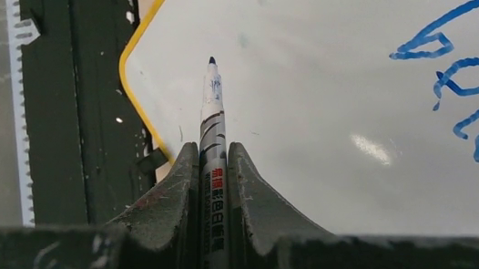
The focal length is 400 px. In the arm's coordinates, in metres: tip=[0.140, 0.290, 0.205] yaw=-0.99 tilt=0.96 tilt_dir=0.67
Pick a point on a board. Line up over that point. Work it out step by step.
Board: at (393, 1)
Where the gripper would land: (252, 141)
Gap right in the image ~ 0.075 m
Gap up in the image ~ 0.065 m
Image right, in the arm's axes = (cos(yaw), sin(yaw)) = (cos(-0.99), sin(-0.99)) = (0.549, -0.836)
Image up, in the arm's axes = (-sin(yaw), cos(yaw)) = (0.836, 0.549)
Move = gap right * image right + gap up * image up = 0.075 * (0.549, -0.836) + 0.065 * (0.836, 0.549) = (0.096, -0.027) m
New position = tip + move = (0.140, 0.290) + (0.096, -0.027) = (0.236, 0.263) m
Distance to move = sqrt(0.096**2 + (-0.027)**2) = 0.100 m
Lined up already (within 0.02 m)? 0.100 >= 0.02, so no
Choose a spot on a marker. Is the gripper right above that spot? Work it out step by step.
Marker: at (216, 265)
Where the gripper would land: (252, 141)
Gap right in the image ~ 0.009 m (measured in the arm's xy plane; from this camera angle, the point appears left of the landing spot)
Gap up in the image ~ -0.023 m
Image right, in the arm's axes = (cos(yaw), sin(yaw)) = (cos(-0.99), sin(-0.99)) = (0.549, -0.836)
Image up, in the arm's axes = (-sin(yaw), cos(yaw)) = (0.836, 0.549)
Move = gap right * image right + gap up * image up = 0.009 * (0.549, -0.836) + (-0.023) * (0.836, 0.549) = (-0.014, -0.020) m
New position = tip + move = (0.140, 0.290) + (-0.014, -0.020) = (0.126, 0.270) m
Distance to move = sqrt((-0.014)**2 + (-0.020)**2) = 0.024 m
Lined up (within 0.02 m)? 0.024 >= 0.02, so no
